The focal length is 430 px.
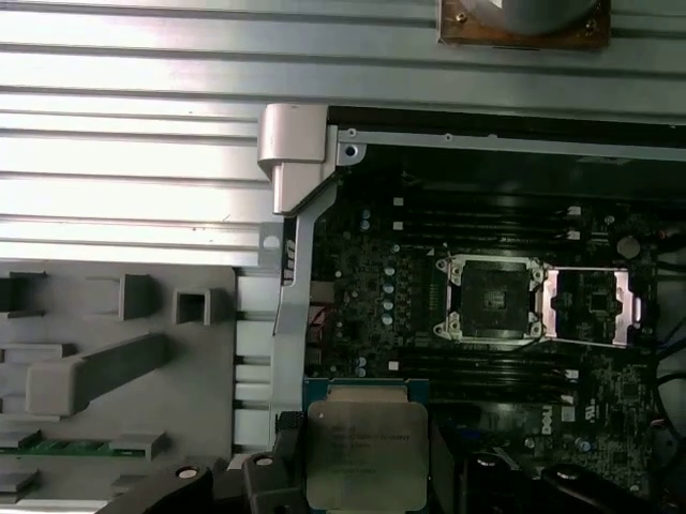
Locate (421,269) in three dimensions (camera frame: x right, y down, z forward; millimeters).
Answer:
(69, 7, 361)

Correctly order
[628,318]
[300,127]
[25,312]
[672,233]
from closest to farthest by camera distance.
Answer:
[300,127], [628,318], [25,312], [672,233]

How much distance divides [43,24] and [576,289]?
542mm

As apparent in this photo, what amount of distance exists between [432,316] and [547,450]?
0.497ft

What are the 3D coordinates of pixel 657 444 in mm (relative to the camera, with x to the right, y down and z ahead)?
(274, 159, 364)

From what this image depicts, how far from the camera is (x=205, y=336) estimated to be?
0.376 metres

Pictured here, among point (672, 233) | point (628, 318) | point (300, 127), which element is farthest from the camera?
point (672, 233)

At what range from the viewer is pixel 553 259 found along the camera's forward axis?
0.364m

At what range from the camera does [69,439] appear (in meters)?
0.369

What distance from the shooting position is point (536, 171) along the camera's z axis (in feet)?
0.891

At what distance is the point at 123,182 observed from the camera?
388mm

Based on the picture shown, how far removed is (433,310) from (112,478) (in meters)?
0.317

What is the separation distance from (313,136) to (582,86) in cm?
31.4

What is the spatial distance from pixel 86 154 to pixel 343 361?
30.1cm

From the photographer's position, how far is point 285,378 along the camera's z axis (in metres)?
0.212

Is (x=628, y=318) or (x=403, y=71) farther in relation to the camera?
(x=403, y=71)

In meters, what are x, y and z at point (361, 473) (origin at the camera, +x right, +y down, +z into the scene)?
(0.007, 0.074, 0.148)

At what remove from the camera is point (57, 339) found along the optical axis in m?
0.374

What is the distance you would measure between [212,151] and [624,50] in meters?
0.396

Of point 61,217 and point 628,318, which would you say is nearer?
point 628,318

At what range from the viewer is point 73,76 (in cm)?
39.2

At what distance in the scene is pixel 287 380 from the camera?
21.2cm

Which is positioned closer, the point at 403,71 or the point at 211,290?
the point at 211,290
